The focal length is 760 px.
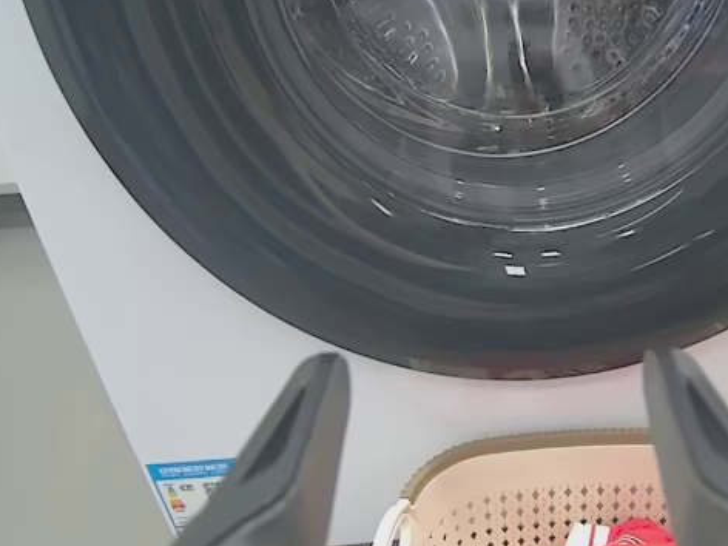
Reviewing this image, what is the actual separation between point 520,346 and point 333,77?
186 mm

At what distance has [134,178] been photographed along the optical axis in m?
0.400

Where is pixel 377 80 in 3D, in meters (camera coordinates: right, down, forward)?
(0.008, -0.106, 0.424)

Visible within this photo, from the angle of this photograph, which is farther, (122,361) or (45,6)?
(122,361)

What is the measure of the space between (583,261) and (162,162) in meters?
0.229

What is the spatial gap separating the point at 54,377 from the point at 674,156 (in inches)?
27.57

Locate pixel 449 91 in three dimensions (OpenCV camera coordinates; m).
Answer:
(0.050, -0.102, 0.428)

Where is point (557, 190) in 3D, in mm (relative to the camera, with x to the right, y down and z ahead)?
(117, -48, 443)

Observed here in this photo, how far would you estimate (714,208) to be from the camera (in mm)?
390

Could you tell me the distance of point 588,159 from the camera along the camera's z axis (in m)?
0.436

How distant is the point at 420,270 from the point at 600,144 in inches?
5.15

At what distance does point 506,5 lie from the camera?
15.77 inches

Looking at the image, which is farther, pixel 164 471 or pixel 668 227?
pixel 164 471

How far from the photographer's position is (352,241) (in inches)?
16.57

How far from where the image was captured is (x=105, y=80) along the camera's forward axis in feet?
1.215

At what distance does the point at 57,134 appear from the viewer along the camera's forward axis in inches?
16.70

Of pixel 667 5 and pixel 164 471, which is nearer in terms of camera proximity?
pixel 667 5

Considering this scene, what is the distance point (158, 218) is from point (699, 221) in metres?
0.290

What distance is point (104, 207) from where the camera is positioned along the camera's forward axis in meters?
0.445

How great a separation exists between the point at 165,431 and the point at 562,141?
326 mm

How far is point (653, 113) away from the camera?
16.32 inches
